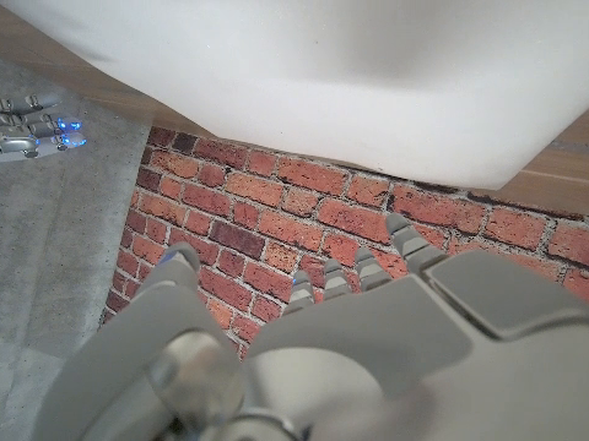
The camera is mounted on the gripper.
As the crow flies, the foam @ [396, 74] to the spot at [46, 230] is 1.021 metres.
Of the spot at [39, 386] and the foam @ [396, 74], the camera is farther from the spot at [39, 386].
Relative to the camera, the spot at [46, 230] sits at a depth of 0.811 metres.
